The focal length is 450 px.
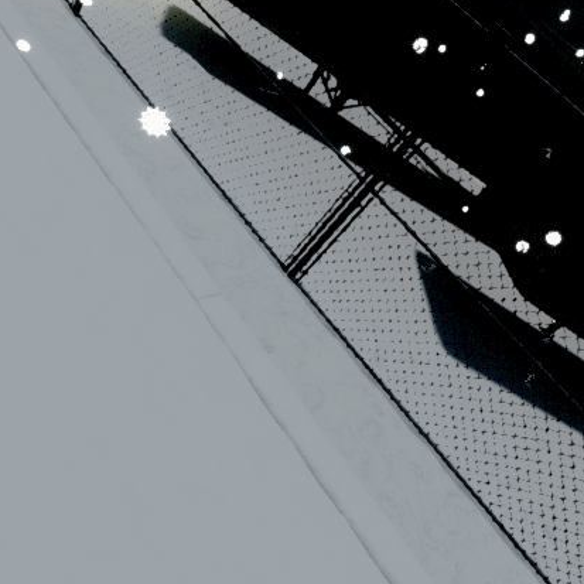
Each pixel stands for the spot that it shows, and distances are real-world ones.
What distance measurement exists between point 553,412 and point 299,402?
577 cm

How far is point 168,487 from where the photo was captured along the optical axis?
2.75 m

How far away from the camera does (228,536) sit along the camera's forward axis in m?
2.77

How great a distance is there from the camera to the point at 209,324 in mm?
3804

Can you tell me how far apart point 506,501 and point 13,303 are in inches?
199

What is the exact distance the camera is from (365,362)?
498 cm

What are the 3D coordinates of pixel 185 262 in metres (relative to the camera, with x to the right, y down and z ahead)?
(-0.96, -0.28, 4.08)

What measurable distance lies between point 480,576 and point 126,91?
6619 millimetres

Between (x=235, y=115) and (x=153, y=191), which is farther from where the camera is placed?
(x=235, y=115)

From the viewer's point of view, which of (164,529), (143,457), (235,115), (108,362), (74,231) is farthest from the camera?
(235,115)

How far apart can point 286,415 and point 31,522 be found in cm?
185

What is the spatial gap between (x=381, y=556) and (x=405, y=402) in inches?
76.4

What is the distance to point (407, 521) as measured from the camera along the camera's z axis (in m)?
3.93

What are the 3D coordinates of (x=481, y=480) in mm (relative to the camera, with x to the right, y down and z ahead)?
(2022, 1998, 4908)

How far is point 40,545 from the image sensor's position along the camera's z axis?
2.22 meters

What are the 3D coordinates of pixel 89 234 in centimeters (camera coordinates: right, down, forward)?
(-165, -48, 367)

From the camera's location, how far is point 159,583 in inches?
95.2

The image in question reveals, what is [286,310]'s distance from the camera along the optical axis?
482 cm

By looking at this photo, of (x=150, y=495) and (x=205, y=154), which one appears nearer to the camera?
(x=150, y=495)

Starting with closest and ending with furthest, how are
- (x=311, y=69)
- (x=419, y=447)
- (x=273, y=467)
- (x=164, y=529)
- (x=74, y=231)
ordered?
(x=164, y=529) → (x=273, y=467) → (x=74, y=231) → (x=419, y=447) → (x=311, y=69)

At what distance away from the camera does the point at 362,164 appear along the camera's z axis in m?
10.2

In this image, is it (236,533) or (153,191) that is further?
(153,191)

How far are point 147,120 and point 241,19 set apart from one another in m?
11.9
